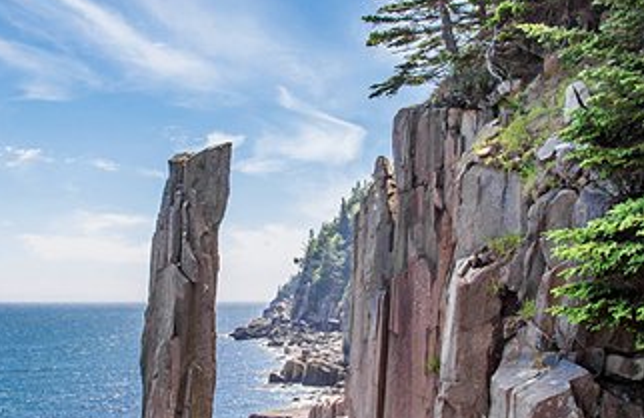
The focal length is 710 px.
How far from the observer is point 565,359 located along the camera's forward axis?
39.9 ft

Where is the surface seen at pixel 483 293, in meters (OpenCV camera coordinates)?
(3.12, 1.67, 14.51)

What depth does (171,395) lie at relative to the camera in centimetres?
2395

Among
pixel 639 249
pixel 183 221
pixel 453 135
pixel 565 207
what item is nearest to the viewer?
pixel 639 249

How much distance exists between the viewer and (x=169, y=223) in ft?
81.8

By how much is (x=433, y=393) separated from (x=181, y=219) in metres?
10.9

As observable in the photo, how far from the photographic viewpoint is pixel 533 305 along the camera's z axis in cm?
1344

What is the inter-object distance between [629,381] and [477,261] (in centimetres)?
422

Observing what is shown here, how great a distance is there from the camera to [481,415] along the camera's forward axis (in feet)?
46.0

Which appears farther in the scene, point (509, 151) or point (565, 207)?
point (509, 151)

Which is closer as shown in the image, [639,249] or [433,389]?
[639,249]

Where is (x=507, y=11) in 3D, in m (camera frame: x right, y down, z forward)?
(4.91, -5.38, 19.78)

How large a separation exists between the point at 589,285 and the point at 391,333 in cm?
942

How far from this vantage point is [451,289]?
15.5m

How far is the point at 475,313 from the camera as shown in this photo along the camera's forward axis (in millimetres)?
14443

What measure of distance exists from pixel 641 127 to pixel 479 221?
4.51 m

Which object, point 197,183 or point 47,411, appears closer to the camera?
point 197,183

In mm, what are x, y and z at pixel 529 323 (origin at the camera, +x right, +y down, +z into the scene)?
(3719, 2089, 13503)

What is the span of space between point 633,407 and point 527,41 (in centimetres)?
1164

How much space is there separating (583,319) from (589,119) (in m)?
3.43

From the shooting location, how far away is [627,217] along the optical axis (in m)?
10.7

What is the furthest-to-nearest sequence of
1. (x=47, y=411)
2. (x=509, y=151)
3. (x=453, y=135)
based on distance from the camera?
1. (x=47, y=411)
2. (x=453, y=135)
3. (x=509, y=151)

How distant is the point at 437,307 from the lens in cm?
1959
